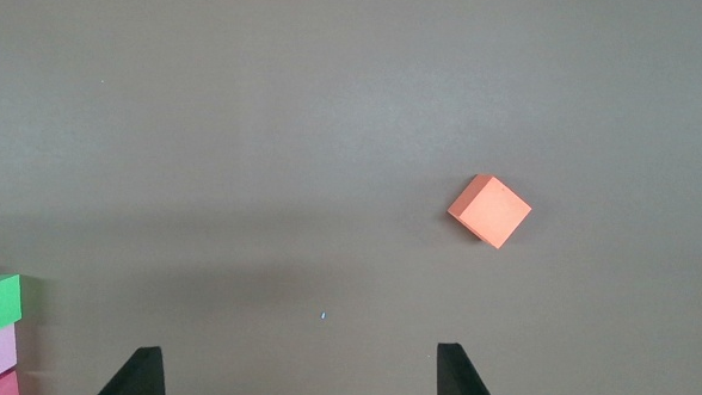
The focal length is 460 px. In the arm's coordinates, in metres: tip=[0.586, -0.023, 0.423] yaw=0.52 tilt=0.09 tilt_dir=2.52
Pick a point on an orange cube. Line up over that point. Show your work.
Orange cube: pixel (488, 207)
Where the gripper would land: (332, 219)
Error right in the image ≈ 0.180 m
Error up in the image ≈ 0.019 m
Image right, in the arm's axes = (cos(yaw), sin(yaw)) = (cos(0.52), sin(0.52)) = (0.868, 0.497)
Image up, in the arm's axes = (-sin(yaw), cos(yaw)) = (-0.497, 0.868)
Move = error right * image right + error up * image up = 0.180 * (0.868, 0.497) + 0.019 * (-0.497, 0.868) = (0.147, 0.106) m
Target = tip + move = (0.586, -0.023) + (0.147, 0.106) = (0.733, 0.083) m
Length of the move = sqrt(0.147^2 + 0.106^2) = 0.181 m
Lined up already (within 0.02 m)? 0.181 >= 0.02, so no
